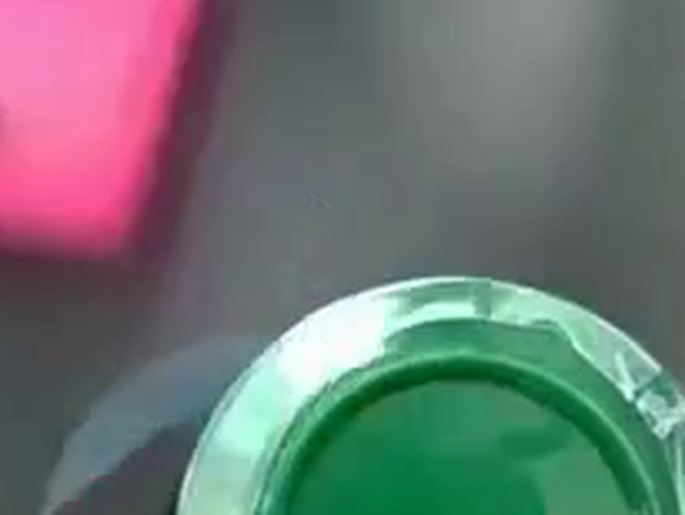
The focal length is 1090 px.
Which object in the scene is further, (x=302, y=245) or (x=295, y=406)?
(x=302, y=245)

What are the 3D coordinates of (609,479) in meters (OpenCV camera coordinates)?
(0.021, 0.017, 0.083)

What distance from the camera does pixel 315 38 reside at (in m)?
0.479

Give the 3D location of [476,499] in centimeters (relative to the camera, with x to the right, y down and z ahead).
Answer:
(1.0, 1.9, 8.3)

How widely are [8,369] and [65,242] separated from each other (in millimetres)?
54

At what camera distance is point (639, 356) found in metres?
0.088

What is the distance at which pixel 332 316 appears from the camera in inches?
3.58

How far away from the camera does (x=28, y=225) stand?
412 millimetres

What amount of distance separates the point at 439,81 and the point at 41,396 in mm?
208

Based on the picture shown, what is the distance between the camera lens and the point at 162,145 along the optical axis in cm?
45.8

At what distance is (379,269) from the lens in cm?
42.4

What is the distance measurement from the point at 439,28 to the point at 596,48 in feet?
0.223

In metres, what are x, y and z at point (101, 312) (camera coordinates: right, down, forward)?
(-0.094, 0.022, 0.423)

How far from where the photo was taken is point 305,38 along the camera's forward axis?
47.9cm

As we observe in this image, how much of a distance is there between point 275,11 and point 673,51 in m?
0.174

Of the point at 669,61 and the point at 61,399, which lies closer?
the point at 61,399

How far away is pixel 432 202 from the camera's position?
43.7 centimetres

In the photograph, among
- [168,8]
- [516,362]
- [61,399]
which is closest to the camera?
[516,362]

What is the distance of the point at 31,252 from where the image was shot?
437 millimetres

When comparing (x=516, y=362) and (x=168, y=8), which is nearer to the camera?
(x=516, y=362)

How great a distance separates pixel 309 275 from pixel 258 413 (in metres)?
0.338

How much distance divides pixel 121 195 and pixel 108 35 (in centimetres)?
10.2

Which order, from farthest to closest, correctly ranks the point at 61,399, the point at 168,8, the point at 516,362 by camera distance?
the point at 168,8, the point at 61,399, the point at 516,362
